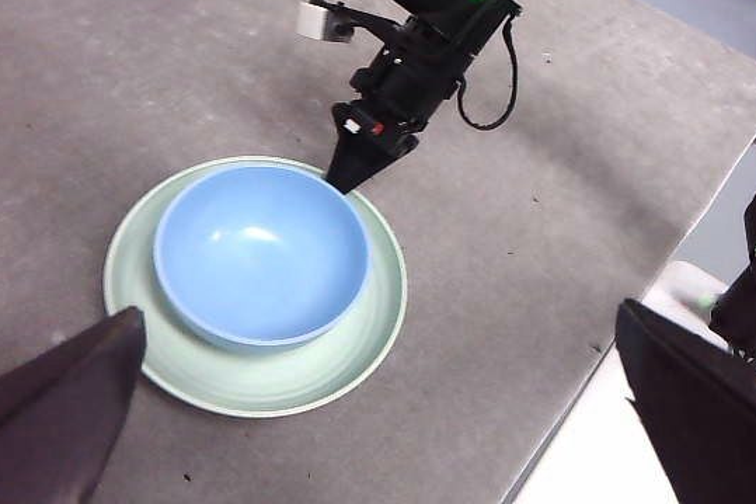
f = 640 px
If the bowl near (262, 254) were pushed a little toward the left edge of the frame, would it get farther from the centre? Yes
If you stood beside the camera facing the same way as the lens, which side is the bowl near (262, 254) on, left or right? Left
